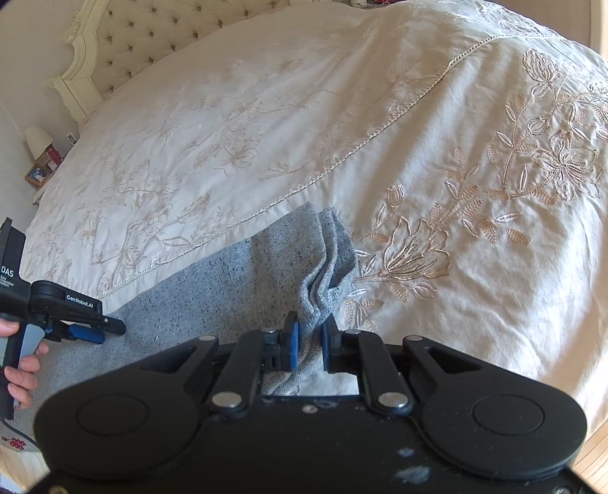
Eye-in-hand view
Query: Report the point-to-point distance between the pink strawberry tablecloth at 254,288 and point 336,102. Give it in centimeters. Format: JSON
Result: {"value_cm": null}
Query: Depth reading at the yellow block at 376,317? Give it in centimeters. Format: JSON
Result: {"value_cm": null}
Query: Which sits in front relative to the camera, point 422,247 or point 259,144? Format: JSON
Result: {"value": "point 422,247"}
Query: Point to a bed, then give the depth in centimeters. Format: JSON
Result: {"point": [266, 125], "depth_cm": 44.4}
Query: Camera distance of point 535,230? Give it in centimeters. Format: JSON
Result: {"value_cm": 15.5}
